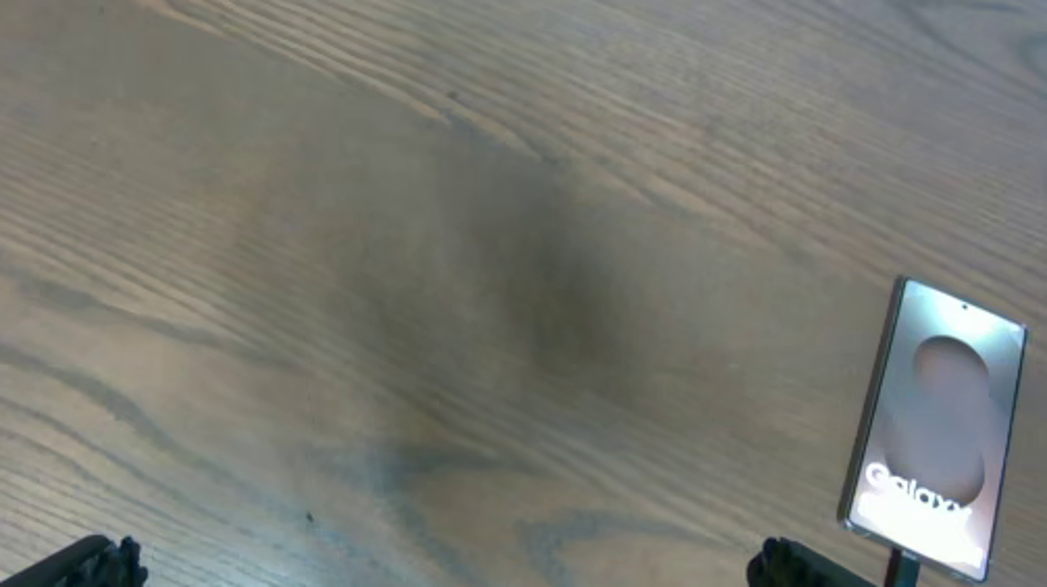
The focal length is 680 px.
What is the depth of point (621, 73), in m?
0.45
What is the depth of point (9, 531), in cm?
32.7
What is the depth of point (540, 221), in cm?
40.9
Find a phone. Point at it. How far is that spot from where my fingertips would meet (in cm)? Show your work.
Where the fingertips would meet: at (438, 579), depth: about 9.5 cm
Phone: at (923, 492), depth: about 37.2 cm
Ahead = object depth - fingertip depth = 37.2 - 9.5 = 27.7 cm
Right of the fingertips: about 26.6 cm
Down from the fingertips: about 5.1 cm
Total distance = sqrt(ahead^2 + right^2 + down^2) = sqrt(27.7^2 + 26.6^2 + 5.1^2) = 38.7 cm
